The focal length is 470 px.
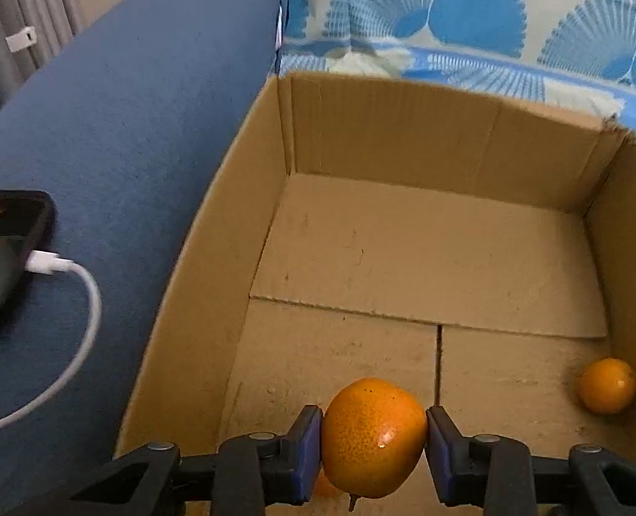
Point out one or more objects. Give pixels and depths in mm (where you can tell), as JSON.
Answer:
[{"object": "white charging cable", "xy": [65, 374]}, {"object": "open cardboard box", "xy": [426, 136], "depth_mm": 352}]

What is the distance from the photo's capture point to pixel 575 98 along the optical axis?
519 millimetres

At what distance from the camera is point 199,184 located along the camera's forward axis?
1.047 feet

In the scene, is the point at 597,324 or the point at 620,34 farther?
the point at 620,34

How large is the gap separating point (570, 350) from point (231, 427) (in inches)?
9.46

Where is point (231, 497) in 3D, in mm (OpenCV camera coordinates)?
(-16, 41, 72)

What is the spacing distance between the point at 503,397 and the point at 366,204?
0.623 feet

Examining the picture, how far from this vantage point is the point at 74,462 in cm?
18.1

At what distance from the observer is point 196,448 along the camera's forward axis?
239 mm

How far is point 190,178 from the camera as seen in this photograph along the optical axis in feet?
1.023

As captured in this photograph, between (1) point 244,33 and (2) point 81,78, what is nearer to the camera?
(2) point 81,78

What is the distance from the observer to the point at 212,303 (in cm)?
26.5

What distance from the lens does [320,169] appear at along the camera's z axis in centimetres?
39.7

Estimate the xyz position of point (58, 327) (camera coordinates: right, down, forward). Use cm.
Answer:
(-11.9, 2.8, 18.6)

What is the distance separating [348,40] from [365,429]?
566 millimetres

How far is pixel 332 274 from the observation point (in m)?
0.341

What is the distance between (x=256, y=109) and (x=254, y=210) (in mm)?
71

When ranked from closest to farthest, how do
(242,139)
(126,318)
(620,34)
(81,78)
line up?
1. (126,318)
2. (242,139)
3. (81,78)
4. (620,34)
